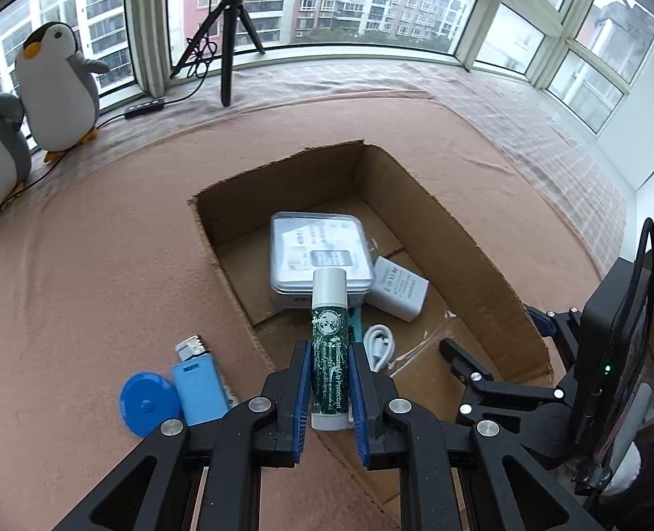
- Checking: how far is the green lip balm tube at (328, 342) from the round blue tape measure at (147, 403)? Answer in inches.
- 5.8 in
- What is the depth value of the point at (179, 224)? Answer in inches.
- 9.8 in
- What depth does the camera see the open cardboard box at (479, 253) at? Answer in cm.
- 20.5 cm
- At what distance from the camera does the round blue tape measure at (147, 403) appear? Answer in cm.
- 15.6 cm
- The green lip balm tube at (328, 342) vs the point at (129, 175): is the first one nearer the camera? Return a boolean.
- true
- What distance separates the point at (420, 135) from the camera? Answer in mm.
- 391 mm
